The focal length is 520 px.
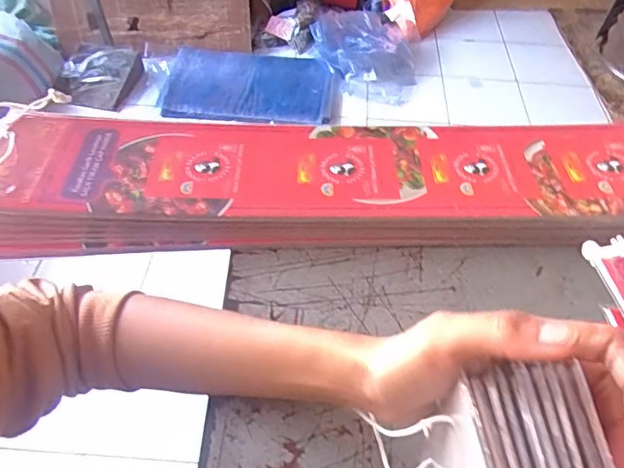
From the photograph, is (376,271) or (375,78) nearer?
(376,271)

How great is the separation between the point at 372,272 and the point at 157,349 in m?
0.162

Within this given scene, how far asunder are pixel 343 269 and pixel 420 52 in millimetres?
1940

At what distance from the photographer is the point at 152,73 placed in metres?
1.976

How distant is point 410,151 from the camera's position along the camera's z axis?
42.8 cm

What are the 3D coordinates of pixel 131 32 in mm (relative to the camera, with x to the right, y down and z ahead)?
(-700, -782, 1986)

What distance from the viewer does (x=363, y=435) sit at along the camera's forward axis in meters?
0.314

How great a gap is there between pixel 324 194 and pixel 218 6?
1.847m

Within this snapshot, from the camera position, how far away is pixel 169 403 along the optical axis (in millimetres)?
1149

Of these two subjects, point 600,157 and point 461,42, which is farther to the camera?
point 461,42

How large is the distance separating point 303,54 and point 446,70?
0.606m

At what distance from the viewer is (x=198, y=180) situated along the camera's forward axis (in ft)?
1.334

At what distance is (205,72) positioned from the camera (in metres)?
2.015

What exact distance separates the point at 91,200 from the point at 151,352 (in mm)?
137

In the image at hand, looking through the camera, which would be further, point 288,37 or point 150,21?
point 288,37

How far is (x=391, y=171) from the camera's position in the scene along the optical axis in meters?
0.414

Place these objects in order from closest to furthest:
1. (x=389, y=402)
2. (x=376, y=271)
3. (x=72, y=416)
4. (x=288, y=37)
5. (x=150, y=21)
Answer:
1. (x=389, y=402)
2. (x=376, y=271)
3. (x=72, y=416)
4. (x=150, y=21)
5. (x=288, y=37)

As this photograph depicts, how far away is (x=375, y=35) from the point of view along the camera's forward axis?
2.191 meters

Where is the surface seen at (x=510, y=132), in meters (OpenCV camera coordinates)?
(0.172, -0.088, 0.445)

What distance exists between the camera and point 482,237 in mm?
398

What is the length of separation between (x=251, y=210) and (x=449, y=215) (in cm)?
14.8

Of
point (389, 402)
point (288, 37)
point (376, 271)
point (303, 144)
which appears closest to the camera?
point (389, 402)

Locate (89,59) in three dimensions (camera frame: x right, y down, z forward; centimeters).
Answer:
(-79.8, -62.8, 184.7)
